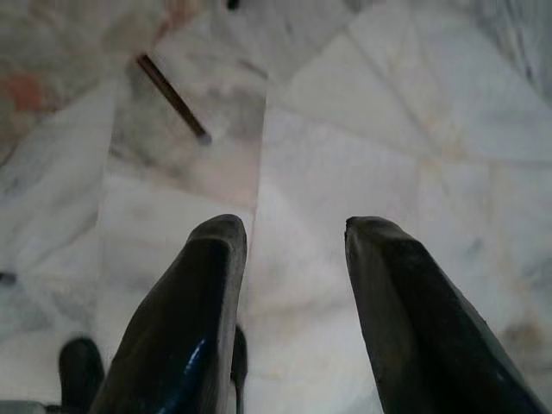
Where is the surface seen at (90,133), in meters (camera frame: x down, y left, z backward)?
(-0.148, 0.387, -0.727)

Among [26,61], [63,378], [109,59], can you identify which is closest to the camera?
[26,61]

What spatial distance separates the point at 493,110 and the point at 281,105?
49.6 centimetres

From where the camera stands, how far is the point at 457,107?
2.541ft

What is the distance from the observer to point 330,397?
634mm

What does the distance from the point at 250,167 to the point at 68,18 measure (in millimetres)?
398

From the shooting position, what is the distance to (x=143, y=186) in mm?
699

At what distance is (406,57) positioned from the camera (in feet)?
2.575

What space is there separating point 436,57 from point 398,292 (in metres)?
0.890

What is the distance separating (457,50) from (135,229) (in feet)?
2.714

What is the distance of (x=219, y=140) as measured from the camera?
71.4 cm

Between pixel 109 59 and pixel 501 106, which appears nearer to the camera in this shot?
pixel 109 59

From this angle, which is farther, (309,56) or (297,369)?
(309,56)

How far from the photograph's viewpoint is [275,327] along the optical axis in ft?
2.149

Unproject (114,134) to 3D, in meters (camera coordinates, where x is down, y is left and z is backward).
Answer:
(-0.143, 0.333, -0.722)

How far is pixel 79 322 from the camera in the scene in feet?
2.150

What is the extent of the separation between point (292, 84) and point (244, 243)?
676 millimetres

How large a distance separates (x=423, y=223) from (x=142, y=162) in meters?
0.582

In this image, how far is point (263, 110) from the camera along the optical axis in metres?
0.724

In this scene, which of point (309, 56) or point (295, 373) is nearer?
point (295, 373)

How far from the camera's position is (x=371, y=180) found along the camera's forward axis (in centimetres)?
70.2

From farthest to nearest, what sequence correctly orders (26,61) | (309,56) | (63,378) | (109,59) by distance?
1. (309,56)
2. (63,378)
3. (109,59)
4. (26,61)

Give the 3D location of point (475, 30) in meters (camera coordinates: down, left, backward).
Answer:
(-0.413, -0.483, -0.821)
